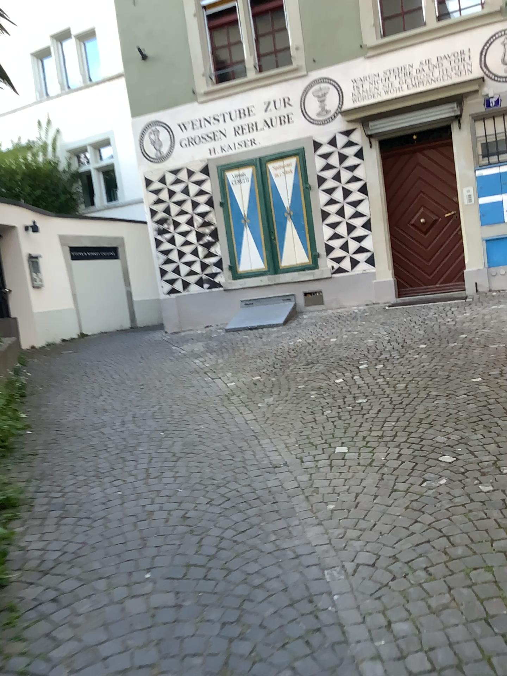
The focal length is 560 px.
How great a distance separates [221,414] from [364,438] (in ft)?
4.39

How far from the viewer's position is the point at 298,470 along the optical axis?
3180mm

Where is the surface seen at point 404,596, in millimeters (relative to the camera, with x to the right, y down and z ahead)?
(529, 929, 1962)

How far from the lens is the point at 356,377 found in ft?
16.2

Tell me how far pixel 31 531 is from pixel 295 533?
124 centimetres

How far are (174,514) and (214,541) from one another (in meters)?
0.35

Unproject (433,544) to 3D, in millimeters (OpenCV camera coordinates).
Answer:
(720, 849, 2238)

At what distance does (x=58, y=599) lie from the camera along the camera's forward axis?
6.90ft

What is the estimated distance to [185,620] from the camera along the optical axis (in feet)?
6.40

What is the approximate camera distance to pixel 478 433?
10.6 feet

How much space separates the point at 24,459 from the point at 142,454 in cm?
77

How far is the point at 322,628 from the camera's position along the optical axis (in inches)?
73.4

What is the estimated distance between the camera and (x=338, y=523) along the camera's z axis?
8.29 ft

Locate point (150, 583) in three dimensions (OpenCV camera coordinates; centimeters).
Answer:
(-39, 98, 218)

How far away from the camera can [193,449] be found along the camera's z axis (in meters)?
3.67

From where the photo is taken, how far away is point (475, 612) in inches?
72.2
